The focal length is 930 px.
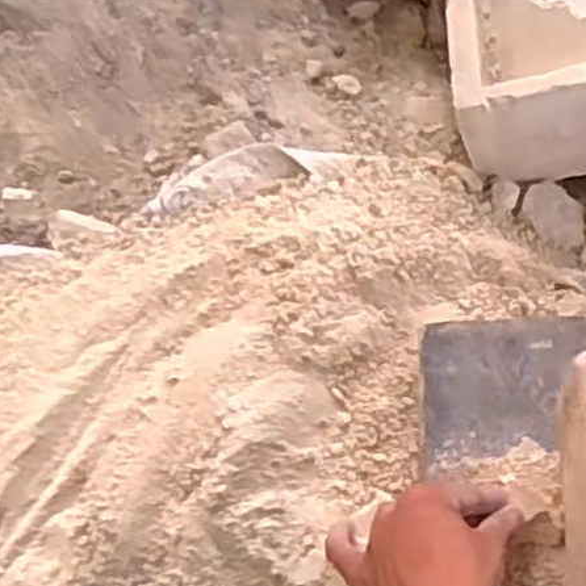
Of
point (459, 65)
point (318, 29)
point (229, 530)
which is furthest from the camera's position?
point (318, 29)

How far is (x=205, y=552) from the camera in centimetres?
61.0

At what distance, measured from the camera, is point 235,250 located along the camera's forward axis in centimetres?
71.5

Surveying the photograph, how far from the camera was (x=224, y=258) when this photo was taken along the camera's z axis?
0.712 m

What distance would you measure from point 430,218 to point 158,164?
0.809ft

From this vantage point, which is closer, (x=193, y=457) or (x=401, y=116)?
(x=193, y=457)

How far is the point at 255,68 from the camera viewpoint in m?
0.846

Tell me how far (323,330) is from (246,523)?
14.2 centimetres

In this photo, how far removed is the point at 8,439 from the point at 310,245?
0.807 feet

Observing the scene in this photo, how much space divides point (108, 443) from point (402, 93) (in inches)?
15.18

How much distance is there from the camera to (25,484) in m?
0.648

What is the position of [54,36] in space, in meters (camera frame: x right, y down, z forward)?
(-0.206, -0.225, 0.895)

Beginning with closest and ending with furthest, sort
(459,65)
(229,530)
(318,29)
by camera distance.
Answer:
(229,530), (459,65), (318,29)

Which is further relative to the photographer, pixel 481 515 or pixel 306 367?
pixel 306 367

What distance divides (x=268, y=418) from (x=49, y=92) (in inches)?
15.84

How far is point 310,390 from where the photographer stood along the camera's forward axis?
645mm

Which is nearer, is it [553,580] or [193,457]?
[553,580]

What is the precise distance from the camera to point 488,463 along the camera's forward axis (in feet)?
1.997

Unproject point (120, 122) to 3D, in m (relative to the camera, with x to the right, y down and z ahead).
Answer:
(-0.145, -0.145, 0.856)

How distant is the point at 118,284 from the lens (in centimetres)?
71.7

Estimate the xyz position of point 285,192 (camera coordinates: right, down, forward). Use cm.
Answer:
(-0.3, -7.8, 75.8)

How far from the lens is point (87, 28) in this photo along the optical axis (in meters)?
0.888

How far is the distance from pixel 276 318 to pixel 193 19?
35.1 centimetres
